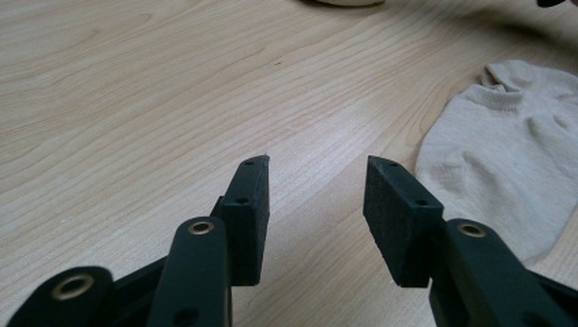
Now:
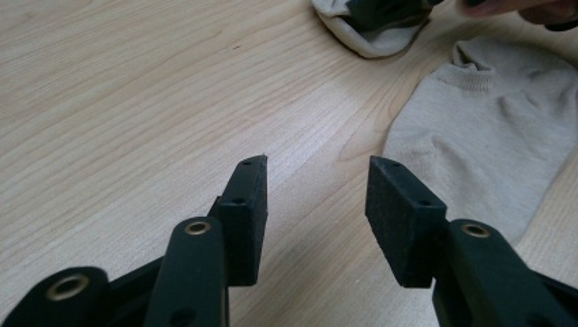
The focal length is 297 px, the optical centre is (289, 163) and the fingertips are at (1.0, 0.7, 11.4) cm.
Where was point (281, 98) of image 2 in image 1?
[319, 111]
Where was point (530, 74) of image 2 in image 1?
[558, 97]
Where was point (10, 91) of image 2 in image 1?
[81, 97]
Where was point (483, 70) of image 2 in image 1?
[511, 91]
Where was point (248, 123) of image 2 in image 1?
[290, 132]
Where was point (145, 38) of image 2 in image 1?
[195, 53]
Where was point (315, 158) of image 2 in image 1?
[352, 167]
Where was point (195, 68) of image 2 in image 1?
[241, 81]
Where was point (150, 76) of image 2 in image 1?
[201, 87]
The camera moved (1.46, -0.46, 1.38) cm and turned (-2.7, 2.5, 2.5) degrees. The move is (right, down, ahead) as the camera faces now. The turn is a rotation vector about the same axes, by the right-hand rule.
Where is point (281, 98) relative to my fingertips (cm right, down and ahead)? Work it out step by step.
In image 1: (319, 111)
Lens distortion: small
With the camera's turn undone = (319, 111) rotated by (2.7, -2.5, -2.5) degrees = (304, 96)
Disparity in x = 304 - 281 = 23 px
Pixels from centre = 304 - 289 = 15 px
Depth = (focal length * move right - pixels from centre * move ahead) / disparity = (297 * 1.46 - 15 * 1.38) / 23 = (433.62 - 20.7) / 23 = 412.92 / 23 = 18.0 cm
Right of the camera = (x - centre x) * depth / focal length = (281 - 289) * 18.0 / 297 = -0.5 cm
Down from the camera = (y - centre y) * depth / focal length = (98 - 163) * 18.0 / 297 = -3.9 cm
From the fingertips = (right, down, depth) - fingertips = (-0.5, -3.9, 18.0) - (1.0, 0.7, 11.4) = (-1.5, -4.6, 6.6) cm
Would the fingertips close on that exact spot? no
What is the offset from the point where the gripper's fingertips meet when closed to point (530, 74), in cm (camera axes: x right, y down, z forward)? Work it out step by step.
In image 1: (558, 97)
Lens distortion: small
With the camera's turn undone = (558, 97) rotated by (2.7, -2.5, -2.5) degrees = (535, 74)
Disparity in x = 535 - 530 = 5 px, too small to triangulate
Depth by eye: about 19.8 cm
Right of the camera: about 16.3 cm
Down from the camera: about -6.1 cm
From the fingertips = (right, down, depth) - fingertips = (16.3, -6.1, 19.8) - (1.0, 0.7, 11.4) = (15.3, -6.8, 8.4) cm
Would the fingertips close on that exact spot? no
